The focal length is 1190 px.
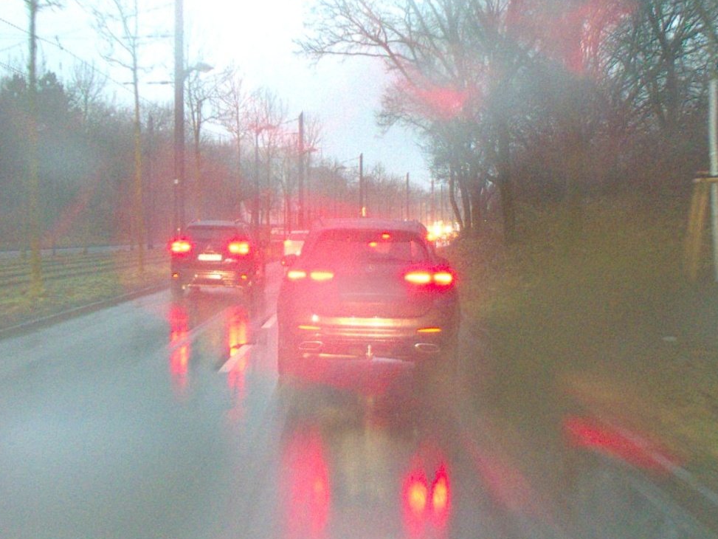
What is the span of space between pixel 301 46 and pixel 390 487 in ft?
90.0

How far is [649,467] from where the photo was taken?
25.1 feet

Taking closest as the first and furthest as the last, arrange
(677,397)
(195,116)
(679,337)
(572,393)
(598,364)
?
(677,397) → (572,393) → (598,364) → (679,337) → (195,116)

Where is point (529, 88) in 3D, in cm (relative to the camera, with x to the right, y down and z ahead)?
(359, -362, 2506)

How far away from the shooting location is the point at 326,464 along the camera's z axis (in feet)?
36.6

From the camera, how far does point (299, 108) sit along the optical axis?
441 inches

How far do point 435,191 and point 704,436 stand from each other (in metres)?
4.08

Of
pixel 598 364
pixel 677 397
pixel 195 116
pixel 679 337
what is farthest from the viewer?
pixel 195 116

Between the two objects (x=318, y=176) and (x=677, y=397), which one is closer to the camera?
(x=677, y=397)

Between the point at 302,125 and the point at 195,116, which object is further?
the point at 195,116

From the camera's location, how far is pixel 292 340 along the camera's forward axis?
1119cm

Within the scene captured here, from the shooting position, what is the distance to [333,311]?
1128 centimetres

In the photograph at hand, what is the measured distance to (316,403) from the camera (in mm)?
11177

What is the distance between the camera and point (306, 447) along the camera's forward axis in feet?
36.6

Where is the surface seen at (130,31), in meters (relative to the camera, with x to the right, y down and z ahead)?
(-6.23, -6.19, 32.29)

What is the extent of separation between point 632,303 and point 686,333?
2819 mm

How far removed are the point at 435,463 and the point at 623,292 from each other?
22.6 feet

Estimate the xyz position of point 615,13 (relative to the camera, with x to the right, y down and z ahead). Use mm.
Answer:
(3934, -3748, 18236)

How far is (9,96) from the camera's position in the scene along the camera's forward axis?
5302 centimetres

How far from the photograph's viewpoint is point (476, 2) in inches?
923

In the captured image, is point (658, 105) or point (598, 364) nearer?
point (598, 364)

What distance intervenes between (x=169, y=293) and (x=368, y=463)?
1490cm

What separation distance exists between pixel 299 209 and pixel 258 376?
1.54 meters
